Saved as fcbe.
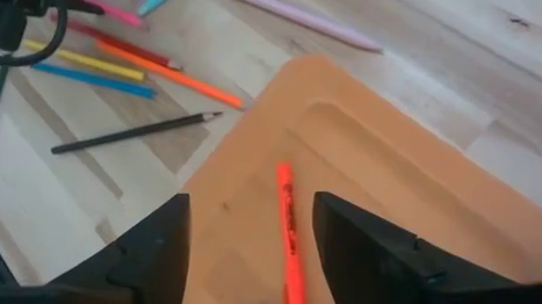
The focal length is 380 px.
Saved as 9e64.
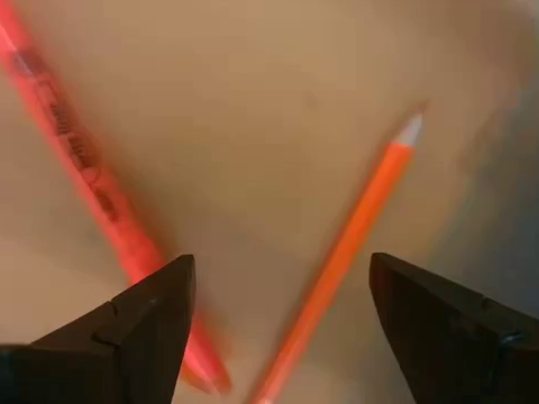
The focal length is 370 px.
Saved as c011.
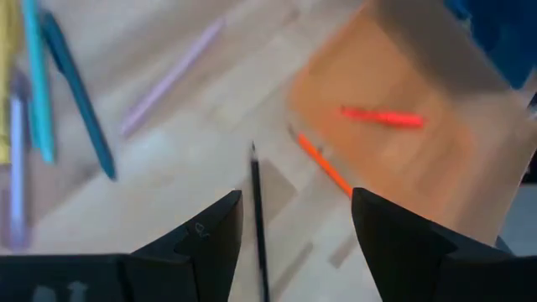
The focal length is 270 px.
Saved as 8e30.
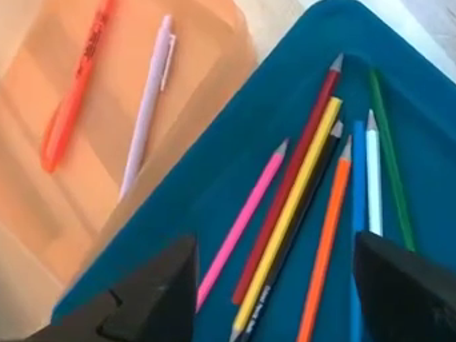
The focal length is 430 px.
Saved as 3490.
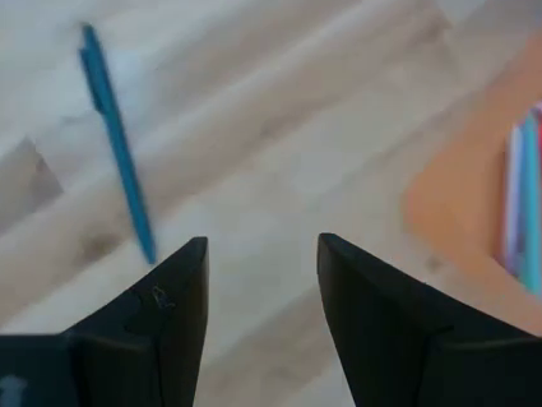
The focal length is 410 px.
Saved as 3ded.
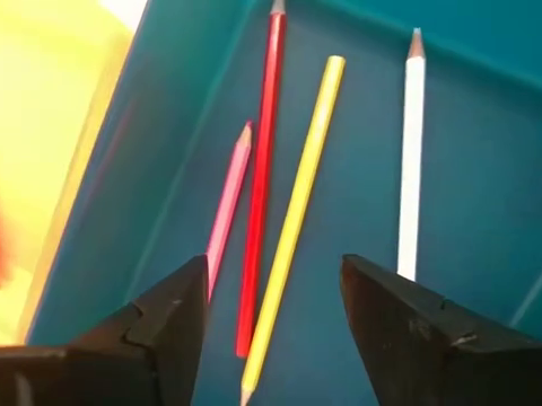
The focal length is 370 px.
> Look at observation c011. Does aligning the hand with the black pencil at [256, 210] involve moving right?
no
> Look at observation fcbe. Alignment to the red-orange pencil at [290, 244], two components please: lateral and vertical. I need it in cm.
right by 4.3 cm, down by 10.7 cm
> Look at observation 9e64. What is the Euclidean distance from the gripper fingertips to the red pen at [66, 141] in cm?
7.3 cm
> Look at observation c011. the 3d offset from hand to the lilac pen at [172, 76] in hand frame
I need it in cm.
left by 10.0 cm, up by 3.7 cm, forward by 15.7 cm
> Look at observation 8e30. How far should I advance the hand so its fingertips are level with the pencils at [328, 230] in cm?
13.7 cm
